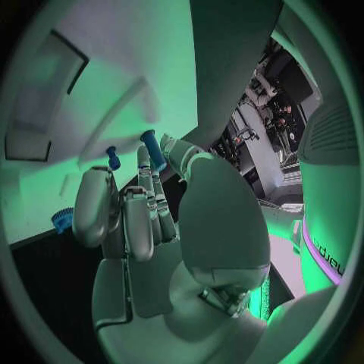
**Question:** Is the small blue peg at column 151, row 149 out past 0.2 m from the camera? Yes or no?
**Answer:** No.

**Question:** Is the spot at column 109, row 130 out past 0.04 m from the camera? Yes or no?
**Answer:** Yes.

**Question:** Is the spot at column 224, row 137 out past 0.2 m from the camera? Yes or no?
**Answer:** Yes.

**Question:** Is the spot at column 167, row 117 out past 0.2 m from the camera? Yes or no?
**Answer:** No.

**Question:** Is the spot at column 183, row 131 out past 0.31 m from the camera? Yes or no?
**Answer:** No.

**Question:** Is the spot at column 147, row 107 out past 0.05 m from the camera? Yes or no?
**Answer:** Yes.

